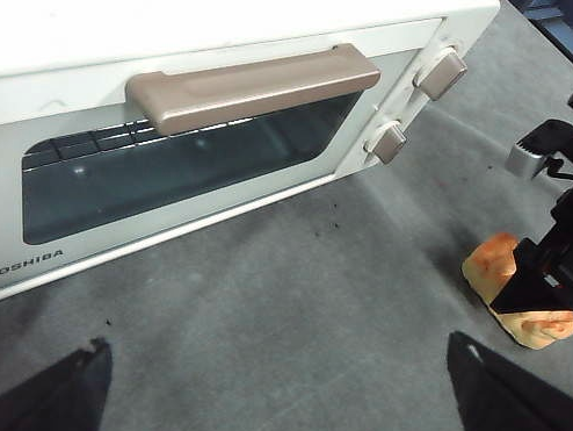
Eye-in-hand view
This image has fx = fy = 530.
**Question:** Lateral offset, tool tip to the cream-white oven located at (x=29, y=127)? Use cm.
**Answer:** 10.1 centimetres left.

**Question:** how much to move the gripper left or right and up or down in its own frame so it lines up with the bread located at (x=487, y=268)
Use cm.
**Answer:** You'd move 18.4 centimetres right and 13.2 centimetres down.

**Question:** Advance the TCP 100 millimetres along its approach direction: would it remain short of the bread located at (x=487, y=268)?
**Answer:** Yes.

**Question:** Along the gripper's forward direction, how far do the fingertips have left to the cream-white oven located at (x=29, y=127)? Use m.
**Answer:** 0.106 metres ahead.

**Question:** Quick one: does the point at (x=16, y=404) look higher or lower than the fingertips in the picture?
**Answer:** In the picture, the point at (x=16, y=404) appears lower than the fingertips.

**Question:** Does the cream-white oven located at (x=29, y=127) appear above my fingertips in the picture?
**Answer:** Yes.

